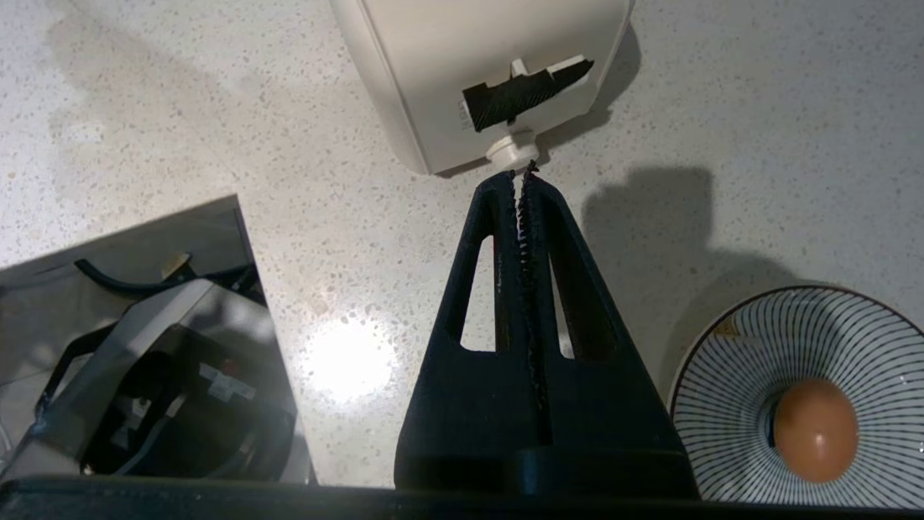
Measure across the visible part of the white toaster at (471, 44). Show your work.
Actual span ≈ 12.3 cm
Endpoints: (347, 44), (618, 44)
Span in the image = 618 − 347 = 271 px
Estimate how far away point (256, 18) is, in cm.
39.3
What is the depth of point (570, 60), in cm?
23.9
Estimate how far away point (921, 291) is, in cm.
36.9
